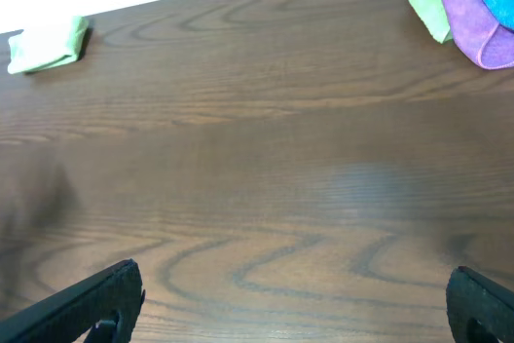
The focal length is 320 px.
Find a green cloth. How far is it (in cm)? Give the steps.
Location: (45, 48)
Endpoints: (11, 54), (82, 36)
Size in pixels = √((82 − 11)² + (54 − 36)²) = 73 px
Real size ≈ 15.4 cm
Depth = focal length × real size ÷ size in pixels = 320 × 15.4 ÷ 73 = 67.5 cm
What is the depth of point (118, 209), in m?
0.443
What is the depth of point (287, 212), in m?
0.381
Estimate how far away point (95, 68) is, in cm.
61.0
